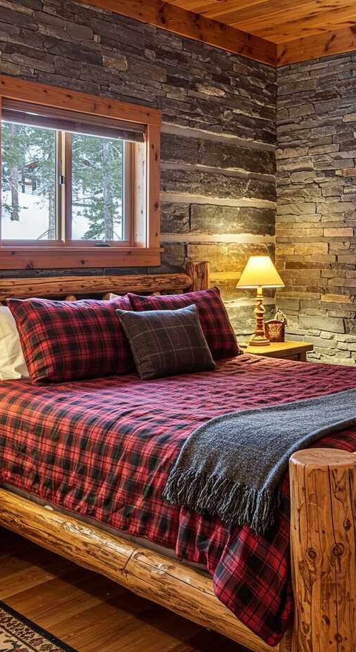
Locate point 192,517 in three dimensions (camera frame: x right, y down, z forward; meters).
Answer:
(0.04, 0.58, 2.13)

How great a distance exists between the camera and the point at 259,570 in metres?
1.88

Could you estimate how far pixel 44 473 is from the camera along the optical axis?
2770mm

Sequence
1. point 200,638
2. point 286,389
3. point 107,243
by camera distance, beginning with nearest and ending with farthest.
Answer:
point 200,638, point 286,389, point 107,243

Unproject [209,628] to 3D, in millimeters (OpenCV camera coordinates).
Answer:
(95, 900, 2103)

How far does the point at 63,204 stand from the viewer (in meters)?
4.10

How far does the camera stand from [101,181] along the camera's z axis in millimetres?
4336

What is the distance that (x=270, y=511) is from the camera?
1.88 meters

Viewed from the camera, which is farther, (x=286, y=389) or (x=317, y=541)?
(x=286, y=389)

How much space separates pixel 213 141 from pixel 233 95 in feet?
1.37

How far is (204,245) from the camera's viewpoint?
492 cm

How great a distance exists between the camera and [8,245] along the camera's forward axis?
151 inches

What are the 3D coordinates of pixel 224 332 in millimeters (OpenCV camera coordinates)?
(267, 37, 4079)

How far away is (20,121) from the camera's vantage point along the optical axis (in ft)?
12.6

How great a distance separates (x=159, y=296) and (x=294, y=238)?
1708 mm

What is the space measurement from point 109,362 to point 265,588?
1.81m

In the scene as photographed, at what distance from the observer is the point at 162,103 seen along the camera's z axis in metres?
4.57

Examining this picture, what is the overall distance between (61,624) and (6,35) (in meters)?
2.83

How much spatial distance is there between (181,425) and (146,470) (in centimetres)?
20

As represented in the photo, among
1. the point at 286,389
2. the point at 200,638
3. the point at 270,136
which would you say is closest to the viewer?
the point at 200,638

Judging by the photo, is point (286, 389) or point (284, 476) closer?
point (284, 476)

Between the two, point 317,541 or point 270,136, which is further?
point 270,136

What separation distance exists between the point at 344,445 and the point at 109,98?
9.32 feet
